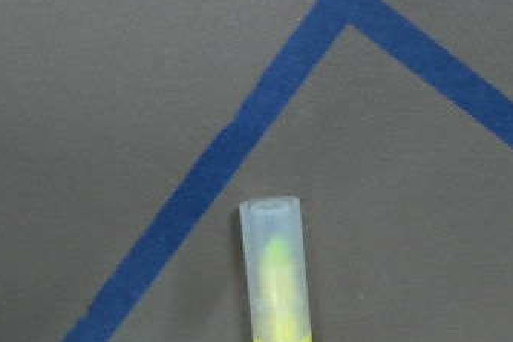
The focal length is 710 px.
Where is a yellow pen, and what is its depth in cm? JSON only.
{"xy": [273, 218], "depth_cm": 18.0}
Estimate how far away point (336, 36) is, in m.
0.188
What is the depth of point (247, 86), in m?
0.187
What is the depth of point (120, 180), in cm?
18.6
